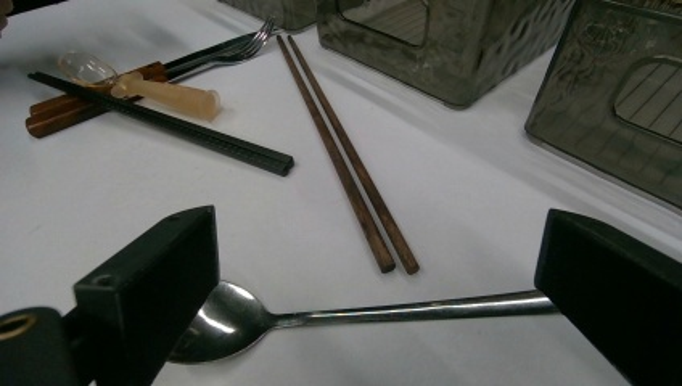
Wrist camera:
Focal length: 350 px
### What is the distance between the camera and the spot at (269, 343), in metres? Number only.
0.139

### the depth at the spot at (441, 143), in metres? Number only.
0.207

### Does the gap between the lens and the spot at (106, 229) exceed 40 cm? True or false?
false

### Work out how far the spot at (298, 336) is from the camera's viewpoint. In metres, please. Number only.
0.139

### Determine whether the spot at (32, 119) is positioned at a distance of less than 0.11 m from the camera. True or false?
false

